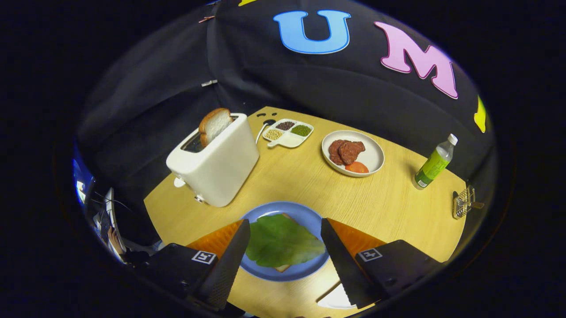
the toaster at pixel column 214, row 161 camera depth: 25.3 cm.
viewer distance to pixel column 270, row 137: 48.0 cm.
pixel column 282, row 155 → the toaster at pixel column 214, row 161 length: 22.5 cm.
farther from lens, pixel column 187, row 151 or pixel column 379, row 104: Pixel column 379, row 104.
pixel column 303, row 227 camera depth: 26.0 cm.
